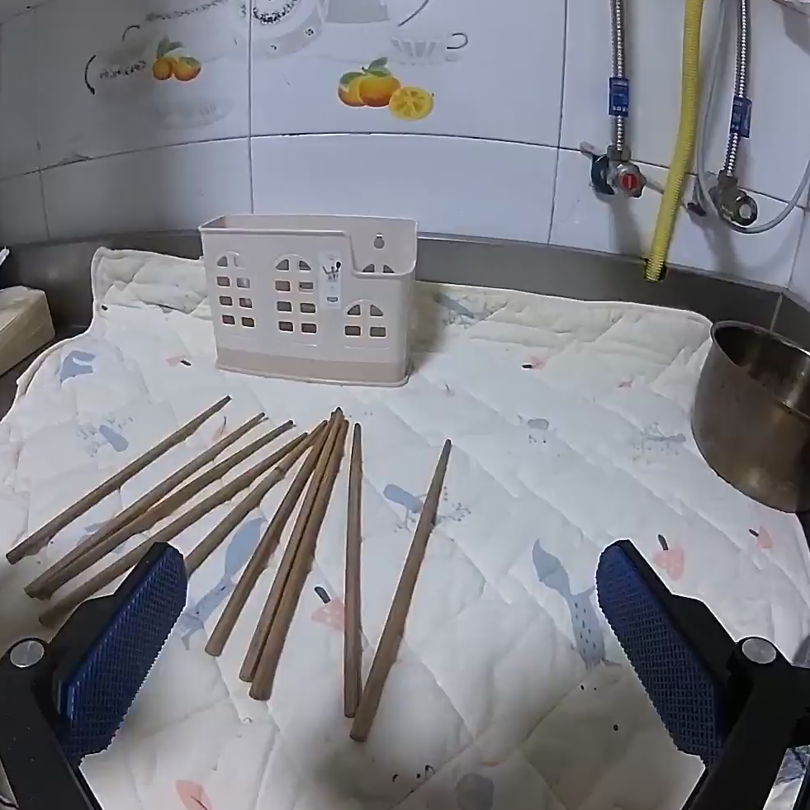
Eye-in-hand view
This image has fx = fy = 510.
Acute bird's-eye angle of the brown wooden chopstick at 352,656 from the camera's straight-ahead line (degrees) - 5°
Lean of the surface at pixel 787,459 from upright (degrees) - 8°
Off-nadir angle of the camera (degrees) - 58°
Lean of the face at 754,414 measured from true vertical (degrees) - 8°
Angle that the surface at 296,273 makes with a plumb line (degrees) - 3°
